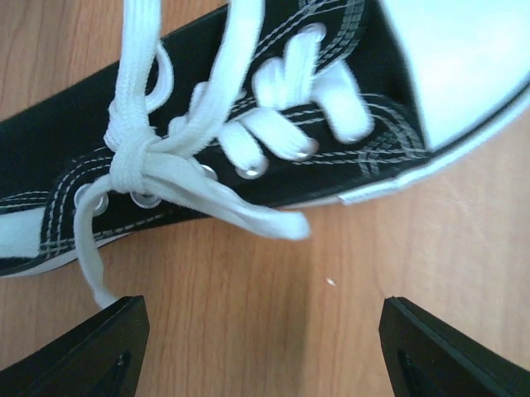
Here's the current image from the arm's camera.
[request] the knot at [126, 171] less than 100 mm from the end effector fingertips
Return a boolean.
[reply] True
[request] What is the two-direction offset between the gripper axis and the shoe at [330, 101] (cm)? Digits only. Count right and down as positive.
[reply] (1.9, -5.8)
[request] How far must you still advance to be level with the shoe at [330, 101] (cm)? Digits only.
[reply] 2.7
